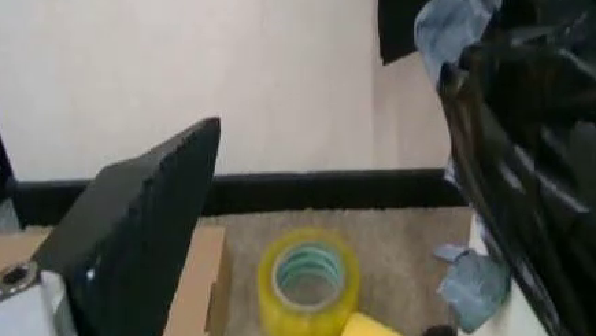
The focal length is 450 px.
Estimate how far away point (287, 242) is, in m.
0.561
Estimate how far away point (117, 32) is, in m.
0.529
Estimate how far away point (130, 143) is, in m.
0.590
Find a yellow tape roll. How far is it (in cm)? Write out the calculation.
Location: (302, 329)
Opposite edges: (258, 294), (358, 294)
Apparent size = 358 − 258 = 100 px
Real size ≈ 11.5 cm
Distance = focal length × real size ÷ apparent size = 450 × 11.5 ÷ 100 = 51.8 cm
